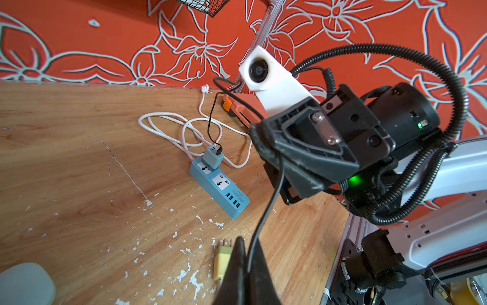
**Question:** sideways move needed to align with the blue power strip at pixel (212, 179)?
a) 8 cm to the right
b) 8 cm to the left
**Answer:** b)

**Question:** What's the camera's distance to the blue power strip at pixel (212, 179)?
a) 39 cm
b) 59 cm
**Answer:** a)

